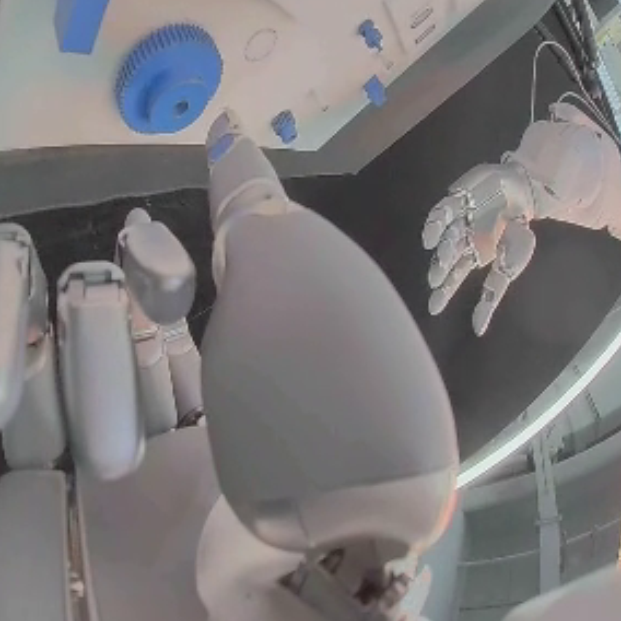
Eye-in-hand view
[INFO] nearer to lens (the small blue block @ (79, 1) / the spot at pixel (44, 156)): small blue block @ (79, 1)
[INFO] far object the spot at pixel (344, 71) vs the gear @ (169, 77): spot at pixel (344, 71)
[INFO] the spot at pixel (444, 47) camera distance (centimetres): 32.9
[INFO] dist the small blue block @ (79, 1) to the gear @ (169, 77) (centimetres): 6.7
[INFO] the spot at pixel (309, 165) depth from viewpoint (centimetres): 47.6
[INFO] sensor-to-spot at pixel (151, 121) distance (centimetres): 12.3
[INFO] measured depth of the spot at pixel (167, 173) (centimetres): 22.7
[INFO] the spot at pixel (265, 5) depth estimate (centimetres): 12.5
